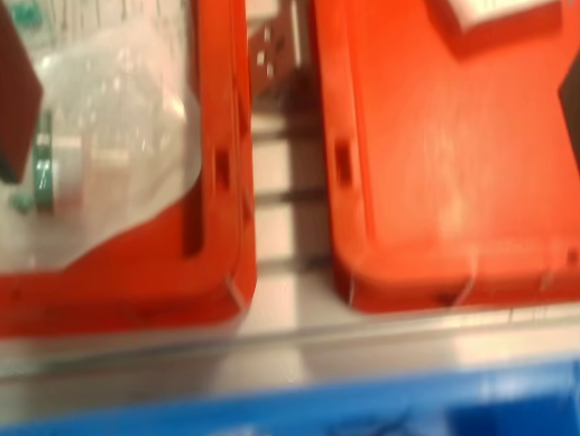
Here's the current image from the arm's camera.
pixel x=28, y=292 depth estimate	30.0 centimetres
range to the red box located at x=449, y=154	39.1 centimetres
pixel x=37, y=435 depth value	24.2 centimetres
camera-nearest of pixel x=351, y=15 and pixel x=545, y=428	Pixel x=545, y=428
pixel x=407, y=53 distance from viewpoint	41.3 centimetres
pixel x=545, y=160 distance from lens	38.6 centimetres
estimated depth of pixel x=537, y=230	37.4 centimetres
